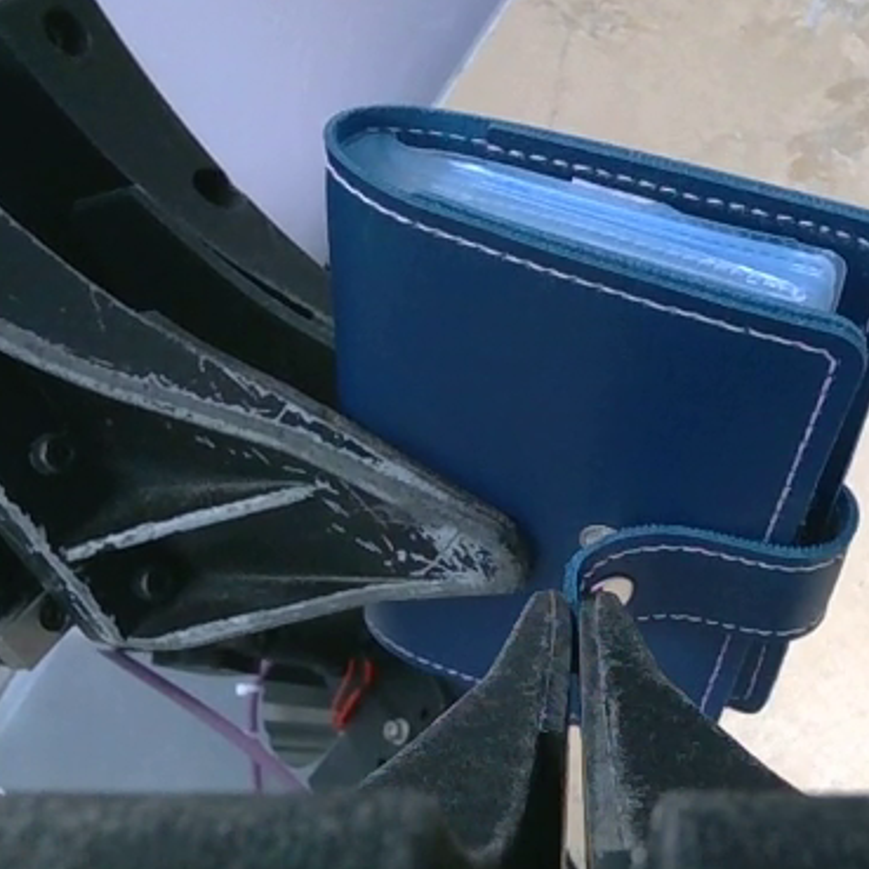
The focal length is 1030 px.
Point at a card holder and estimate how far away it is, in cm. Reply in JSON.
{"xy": [632, 403], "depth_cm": 13.6}
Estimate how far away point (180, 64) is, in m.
0.624
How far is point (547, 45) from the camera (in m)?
0.599
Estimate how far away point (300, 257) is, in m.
0.177
